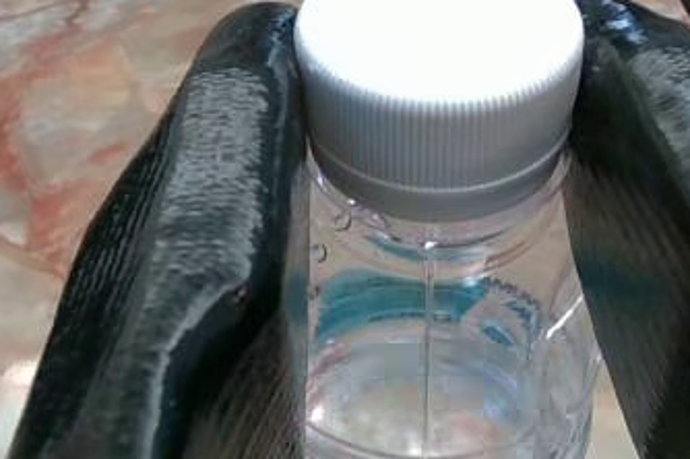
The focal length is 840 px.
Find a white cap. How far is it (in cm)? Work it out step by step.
Location: (436, 48)
Endpoints: (304, 81), (577, 81)
Apparent size = 577 − 304 = 273 px
Physical size ≈ 2.5 cm
Depth = focal length × physical size ÷ apparent size = 840 × 2.5 ÷ 273 = 7.7 cm
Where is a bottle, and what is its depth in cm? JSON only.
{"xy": [414, 9], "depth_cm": 8.5}
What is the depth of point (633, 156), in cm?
6.8
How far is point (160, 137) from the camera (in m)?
0.068
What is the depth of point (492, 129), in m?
0.075
